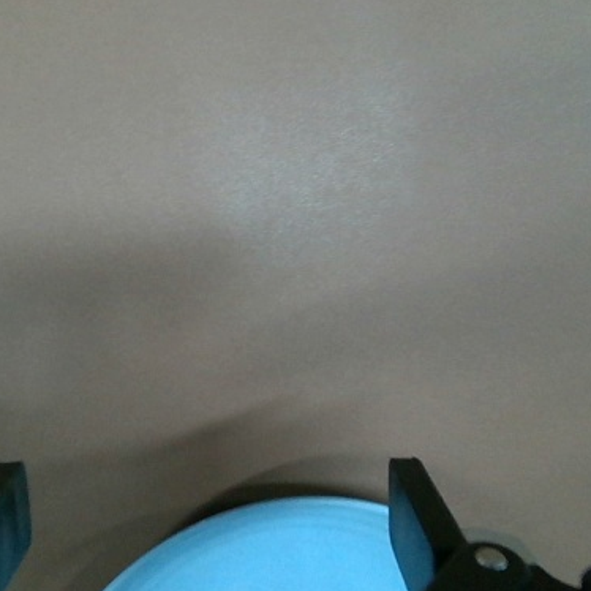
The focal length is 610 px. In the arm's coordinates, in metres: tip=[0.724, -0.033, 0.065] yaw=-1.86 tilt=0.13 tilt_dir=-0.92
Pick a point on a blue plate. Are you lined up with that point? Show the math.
Blue plate: pixel (312, 558)
Spot straight below the gripper: (205, 401)
Gap right in the image ~ 0.039 m
Gap up in the image ~ -0.061 m
Image right, in the arm's axes = (cos(yaw), sin(yaw)) = (cos(-1.86), sin(-1.86)) = (-0.285, -0.958)
Image up, in the arm's axes = (-sin(yaw), cos(yaw)) = (0.958, -0.285)
Move = gap right * image right + gap up * image up = 0.039 * (-0.285, -0.958) + (-0.061) * (0.958, -0.285) = (-0.070, -0.020) m
Target = tip + move = (0.724, -0.033) + (-0.070, -0.020) = (0.654, -0.053) m
Length of the move = sqrt((-0.070)**2 + (-0.020)**2) = 0.073 m
Lined up (within 0.02 m)? 0.073 >= 0.02, so no
